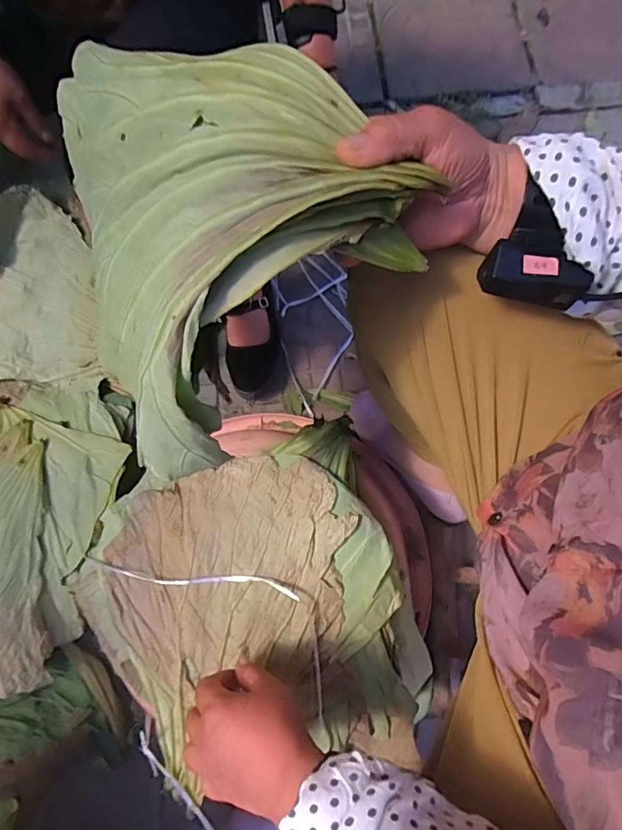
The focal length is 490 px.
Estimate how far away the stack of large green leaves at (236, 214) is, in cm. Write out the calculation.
Opposite edges: (165, 51), (165, 487)
True size ≈ 29.8 cm
Size in the image = 487 − 51 = 436 px
Depth = focal length × true size / size in the image = 490 × 29.8 / 436 = 33.5 cm
